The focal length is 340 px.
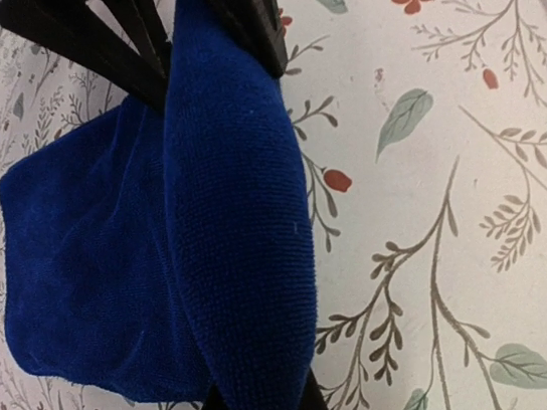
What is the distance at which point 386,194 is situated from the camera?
0.114m

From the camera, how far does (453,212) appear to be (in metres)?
0.104

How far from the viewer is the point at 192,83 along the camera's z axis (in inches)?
3.46

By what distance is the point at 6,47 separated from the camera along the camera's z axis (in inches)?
10.91

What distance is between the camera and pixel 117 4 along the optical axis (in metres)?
0.116

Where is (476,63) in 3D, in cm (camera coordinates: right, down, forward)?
(7.6, -5.2, 10.6)

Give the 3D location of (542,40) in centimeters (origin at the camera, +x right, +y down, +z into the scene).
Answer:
(10.7, -6.2, 9.5)

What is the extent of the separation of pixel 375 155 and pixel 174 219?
7.4cm

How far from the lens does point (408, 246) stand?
10.8 centimetres

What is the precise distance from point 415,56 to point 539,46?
5.3 cm

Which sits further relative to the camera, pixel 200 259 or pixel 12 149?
pixel 12 149

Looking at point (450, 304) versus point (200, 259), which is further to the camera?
point (450, 304)

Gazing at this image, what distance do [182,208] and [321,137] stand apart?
67 mm

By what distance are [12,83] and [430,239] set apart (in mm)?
353

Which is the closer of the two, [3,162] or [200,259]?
[200,259]

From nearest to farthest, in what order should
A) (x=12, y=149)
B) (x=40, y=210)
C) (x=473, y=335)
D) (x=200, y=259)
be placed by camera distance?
(x=200, y=259)
(x=473, y=335)
(x=40, y=210)
(x=12, y=149)

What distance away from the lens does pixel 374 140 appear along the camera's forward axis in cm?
11.8

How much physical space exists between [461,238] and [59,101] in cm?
24.7

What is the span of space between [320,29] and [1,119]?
0.296 meters

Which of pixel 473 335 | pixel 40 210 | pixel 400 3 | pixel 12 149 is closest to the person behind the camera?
pixel 473 335

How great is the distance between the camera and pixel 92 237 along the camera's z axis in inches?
5.97

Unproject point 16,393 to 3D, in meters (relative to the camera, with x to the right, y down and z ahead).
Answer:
(-0.195, 0.149, 0.185)

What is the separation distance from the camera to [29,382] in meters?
0.179
